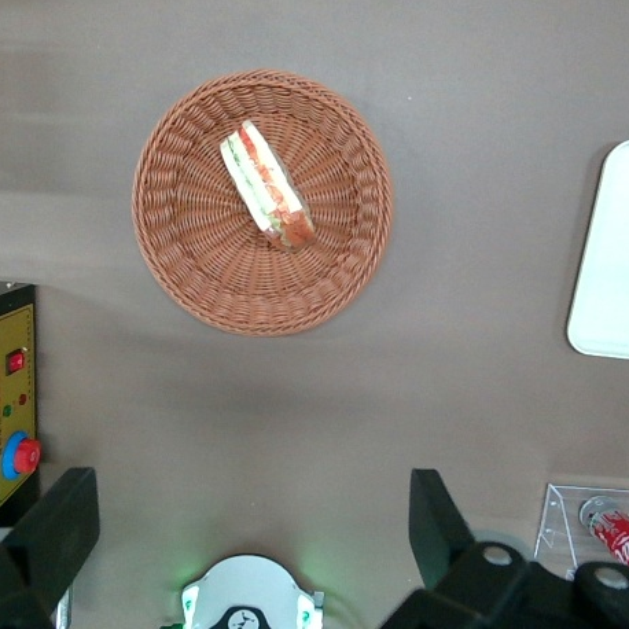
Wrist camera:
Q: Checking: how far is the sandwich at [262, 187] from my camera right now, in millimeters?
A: 537mm.
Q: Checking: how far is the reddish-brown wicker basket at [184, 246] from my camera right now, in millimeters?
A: 647mm.
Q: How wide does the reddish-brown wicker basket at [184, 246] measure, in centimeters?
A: 29.1cm
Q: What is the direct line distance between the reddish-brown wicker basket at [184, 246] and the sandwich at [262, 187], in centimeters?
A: About 15.7cm apart.
